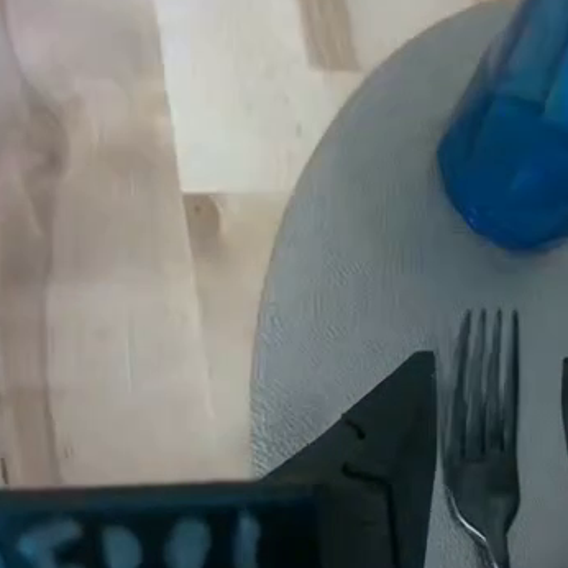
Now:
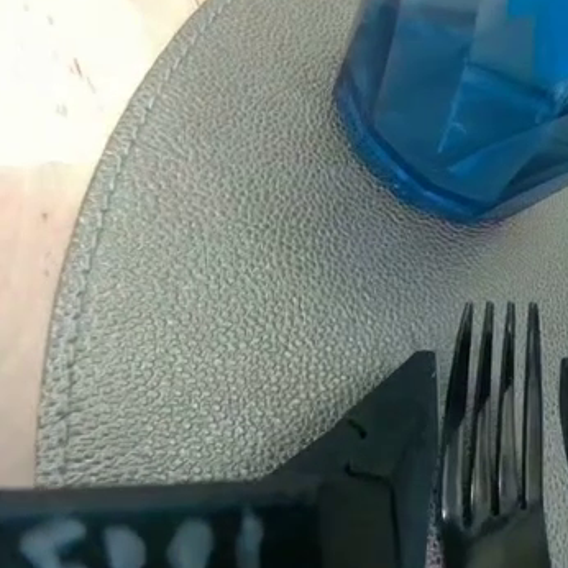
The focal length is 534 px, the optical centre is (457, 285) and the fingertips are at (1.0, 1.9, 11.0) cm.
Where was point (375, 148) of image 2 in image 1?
[461, 191]
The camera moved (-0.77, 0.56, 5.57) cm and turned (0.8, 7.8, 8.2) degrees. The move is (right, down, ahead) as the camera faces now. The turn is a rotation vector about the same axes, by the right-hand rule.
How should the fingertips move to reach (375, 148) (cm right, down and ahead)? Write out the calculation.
Match in image 1: (461, 191)
Lens distortion: small
With the camera's turn undone = (461, 191) rotated by (-0.8, -7.8, -8.2) degrees = (375, 203)
Disparity in y = 203 - 148 = 55 px
Pixels from centre = 203 - 285 = -82 px
Depth = (focal length * move down - pixels from centre * move ahead) / disparity = (534 * 0.56 - (-82) * 5.57) / 55 = (299.04 - (-456.74)) / 55 = 755.78 / 55 = 13.7 cm
Right of the camera = (x - centre x) * depth / focal length = (375 - 457) * 13.7 / 534 = -2.1 cm
Down from the camera = (y - centre y) * depth / focal length = (148 - 285) * 13.7 / 534 = -3.5 cm
From the fingertips = (right, down, depth) - fingertips = (-2.1, -3.5, 13.7) - (1.0, 1.9, 11.0) = (-3.1, -5.4, 2.7) cm
Is that point where the fingertips would close? no
